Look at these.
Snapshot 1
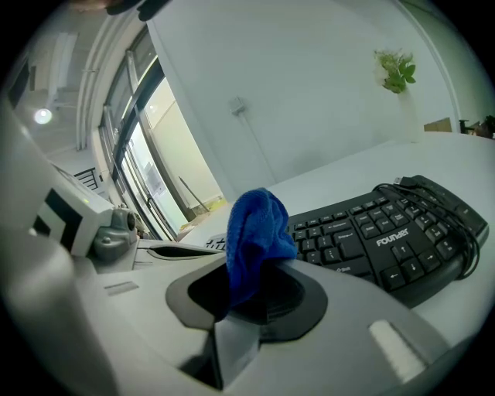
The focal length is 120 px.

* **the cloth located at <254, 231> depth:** 78 mm
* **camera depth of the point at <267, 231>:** 80 mm
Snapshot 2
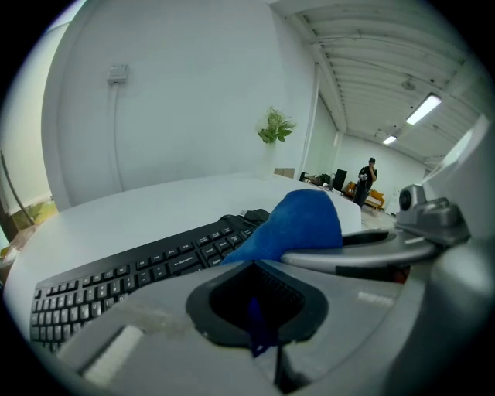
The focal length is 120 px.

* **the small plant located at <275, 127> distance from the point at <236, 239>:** 432 mm
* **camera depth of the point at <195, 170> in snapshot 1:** 1241 mm
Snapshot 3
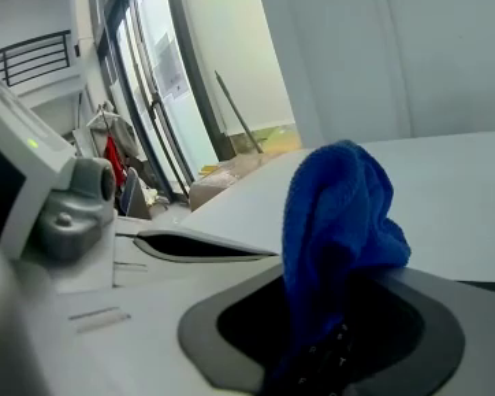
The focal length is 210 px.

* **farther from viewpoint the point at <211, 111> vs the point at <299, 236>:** the point at <211, 111>
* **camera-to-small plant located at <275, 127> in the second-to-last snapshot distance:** 404 mm
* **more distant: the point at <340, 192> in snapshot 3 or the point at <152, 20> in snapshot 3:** the point at <152, 20> in snapshot 3
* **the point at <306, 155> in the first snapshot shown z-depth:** 582 mm
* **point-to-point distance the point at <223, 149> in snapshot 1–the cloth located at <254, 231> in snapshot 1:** 727 mm
